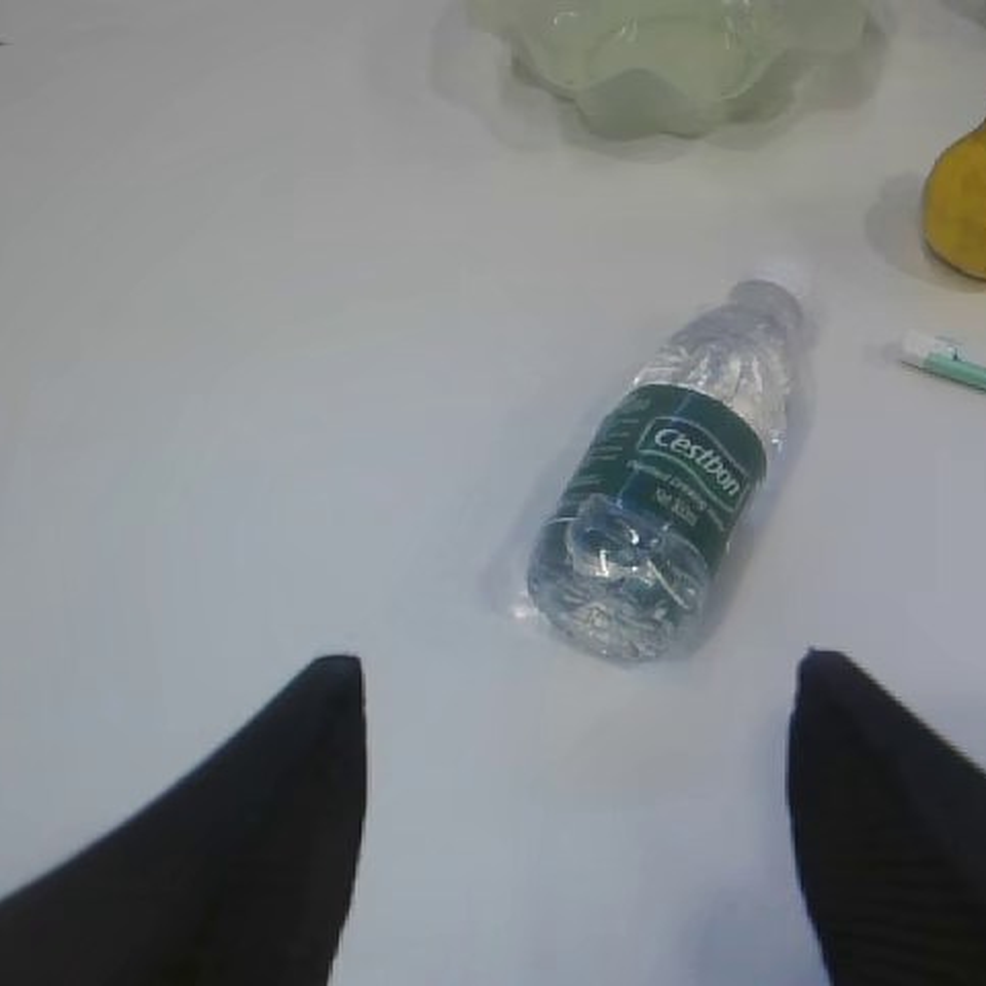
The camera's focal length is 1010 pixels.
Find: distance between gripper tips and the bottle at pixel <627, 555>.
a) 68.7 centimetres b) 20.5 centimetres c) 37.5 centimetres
b
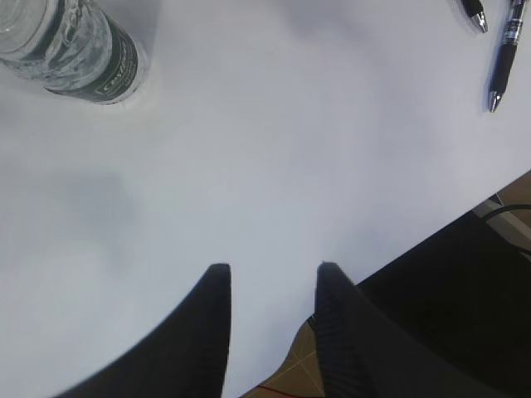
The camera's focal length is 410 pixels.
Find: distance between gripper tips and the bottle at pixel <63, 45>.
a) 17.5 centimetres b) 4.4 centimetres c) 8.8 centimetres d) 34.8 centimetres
a
